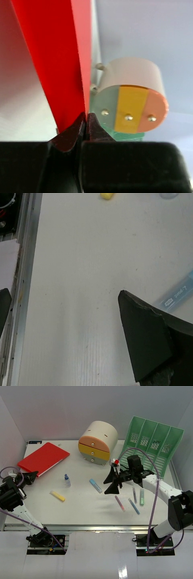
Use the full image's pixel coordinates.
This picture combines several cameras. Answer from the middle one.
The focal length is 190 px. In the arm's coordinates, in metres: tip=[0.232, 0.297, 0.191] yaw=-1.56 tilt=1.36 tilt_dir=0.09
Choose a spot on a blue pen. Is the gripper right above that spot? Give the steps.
Blue pen: at (191, 289)
Spot straight below the gripper: (106, 331)
Offset right in the image ≈ 0.124 m
Offset up in the image ≈ 0.046 m
Image right, in the arm's axes = (cos(yaw), sin(yaw)) = (cos(-1.56), sin(-1.56)) = (0.011, -1.000)
Image up, in the arm's axes = (-sin(yaw), cos(yaw)) = (1.000, 0.011)
Move = offset right × image right + offset up × image up = 0.124 × (0.011, -1.000) + 0.046 × (1.000, 0.011) = (0.047, -0.123) m
Target = tip + move = (0.232, 0.297) + (0.047, -0.123) = (0.279, 0.174) m
Length of the move = √(0.047² + (-0.123)²) = 0.132 m
Lined up (within 0.02 m)? 0.132 ≥ 0.02, so no
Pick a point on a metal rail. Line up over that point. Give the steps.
Metal rail: at (25, 274)
Spot straight below the gripper: (106, 331)
Offset right in the image ≈ -0.167 m
Offset up in the image ≈ 0.126 m
Image right, in the arm's axes = (cos(yaw), sin(yaw)) = (cos(-1.56), sin(-1.56)) = (0.011, -1.000)
Image up, in the arm's axes = (-sin(yaw), cos(yaw)) = (1.000, 0.011)
Move = offset right × image right + offset up × image up = -0.167 × (0.011, -1.000) + 0.126 × (1.000, 0.011) = (0.124, 0.168) m
Target = tip + move = (0.232, 0.297) + (0.124, 0.168) = (0.356, 0.465) m
Length of the move = √(0.124² + 0.168²) = 0.209 m
Already lined up (within 0.02 m)? 0.209 ≥ 0.02, so no
